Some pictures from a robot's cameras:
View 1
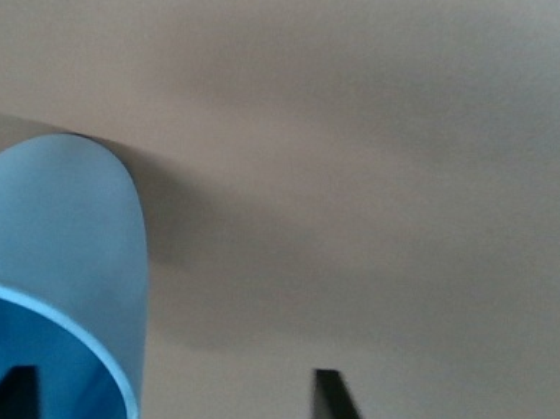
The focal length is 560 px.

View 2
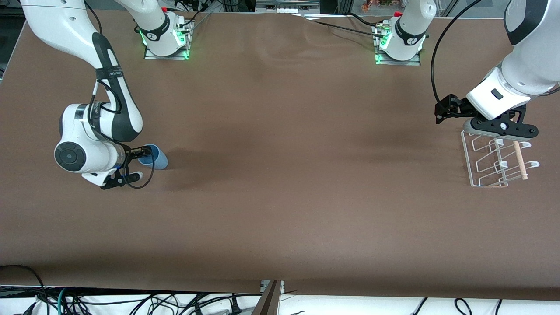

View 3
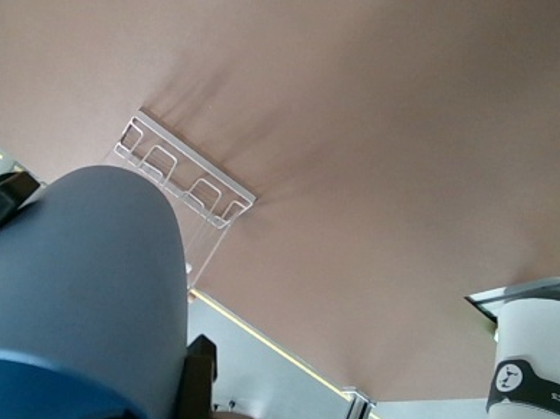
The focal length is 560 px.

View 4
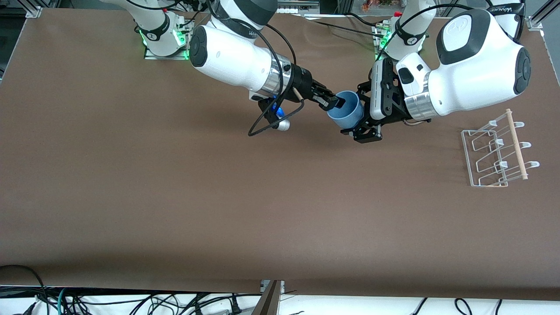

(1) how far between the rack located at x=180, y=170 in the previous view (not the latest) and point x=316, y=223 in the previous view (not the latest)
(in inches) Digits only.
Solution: 9.5
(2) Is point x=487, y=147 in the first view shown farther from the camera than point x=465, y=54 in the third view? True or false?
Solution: False.
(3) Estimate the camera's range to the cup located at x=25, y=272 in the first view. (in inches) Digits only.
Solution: 4.4
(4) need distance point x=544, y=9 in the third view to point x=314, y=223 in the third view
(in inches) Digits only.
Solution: 18.7
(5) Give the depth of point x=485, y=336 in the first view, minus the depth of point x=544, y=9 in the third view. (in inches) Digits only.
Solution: -8.5
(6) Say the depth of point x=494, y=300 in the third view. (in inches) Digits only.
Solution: 32.8
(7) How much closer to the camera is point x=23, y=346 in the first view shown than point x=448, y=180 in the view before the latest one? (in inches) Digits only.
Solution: 20.0
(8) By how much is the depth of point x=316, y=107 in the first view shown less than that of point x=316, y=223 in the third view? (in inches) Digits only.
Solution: 26.7
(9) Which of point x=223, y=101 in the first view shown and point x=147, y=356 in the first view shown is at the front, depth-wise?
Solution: point x=223, y=101 in the first view shown
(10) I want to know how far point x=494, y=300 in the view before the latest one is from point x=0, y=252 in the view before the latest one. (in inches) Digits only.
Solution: 31.3
